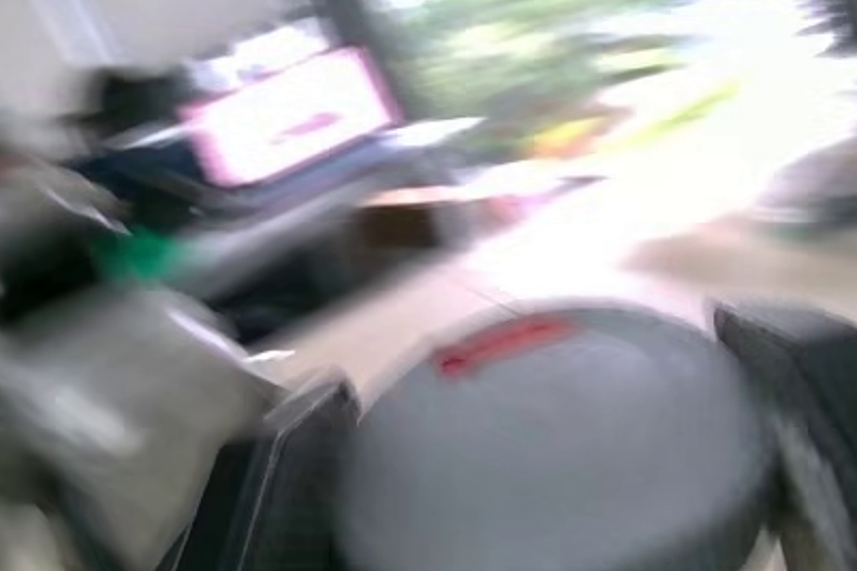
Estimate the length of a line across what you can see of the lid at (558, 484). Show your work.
True size ≈ 4.3 cm
Edge pixels: (346, 561), (760, 413)
Size in the image = sqrt((760 - 346)^2 + (561 - 413)^2) = 440 px
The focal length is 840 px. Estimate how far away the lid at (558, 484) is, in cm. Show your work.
Depth = focal length * true size / size in the image = 840 * 4.3 / 440 = 8.2 cm
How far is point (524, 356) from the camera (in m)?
0.10
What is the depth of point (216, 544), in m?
0.07
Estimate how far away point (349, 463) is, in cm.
9.5
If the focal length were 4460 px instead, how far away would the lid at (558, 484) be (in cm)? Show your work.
Depth = focal length * true size / size in the image = 4460 * 4.3 / 440 = 43.6 cm
